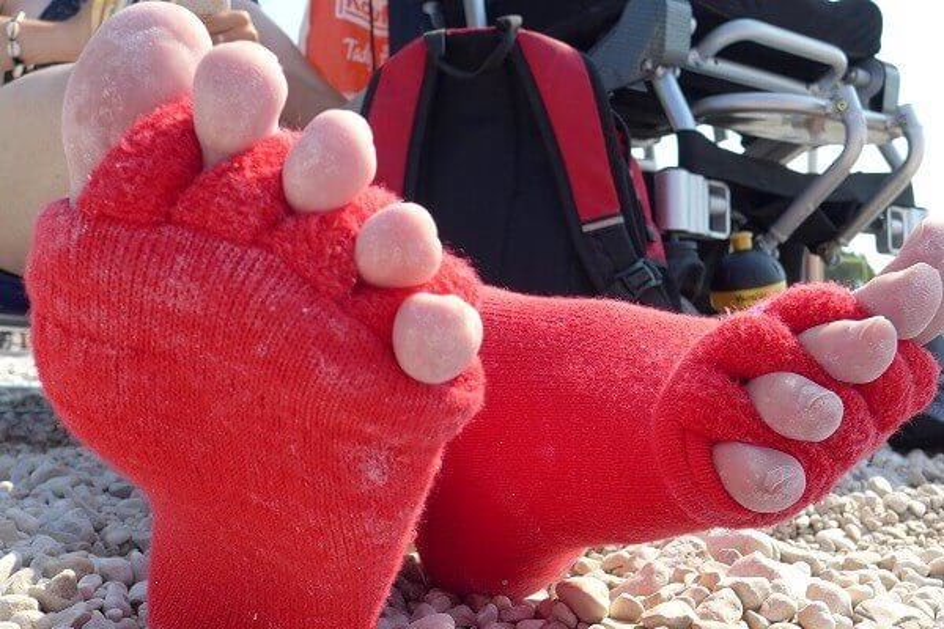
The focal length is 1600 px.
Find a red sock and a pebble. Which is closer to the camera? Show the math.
Red sock: at (630, 428), depth ≈ 55.8 cm
Pebble: at (771, 573), depth ≈ 62.8 cm
Comparison: 55.8 < 62.8
Closer to the camera: red sock
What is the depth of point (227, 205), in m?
0.468
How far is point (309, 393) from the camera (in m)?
0.472
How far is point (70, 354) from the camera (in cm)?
48.3
